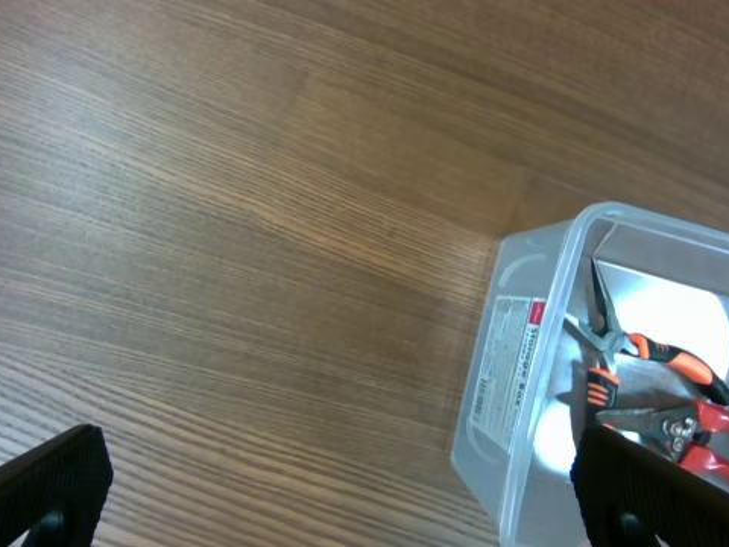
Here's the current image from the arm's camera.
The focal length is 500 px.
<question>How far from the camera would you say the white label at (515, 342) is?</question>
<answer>26.9 centimetres</answer>
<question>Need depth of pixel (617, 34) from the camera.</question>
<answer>35.2 centimetres</answer>
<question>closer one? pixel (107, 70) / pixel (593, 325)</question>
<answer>pixel (107, 70)</answer>
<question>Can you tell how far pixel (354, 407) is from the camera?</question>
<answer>31.8 centimetres</answer>
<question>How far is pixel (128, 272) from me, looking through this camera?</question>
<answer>28.8 centimetres</answer>
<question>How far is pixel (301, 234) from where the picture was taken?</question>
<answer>30.9 centimetres</answer>
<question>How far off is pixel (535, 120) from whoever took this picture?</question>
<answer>34.1 centimetres</answer>
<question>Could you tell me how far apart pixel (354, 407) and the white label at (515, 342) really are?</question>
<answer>11.2 centimetres</answer>
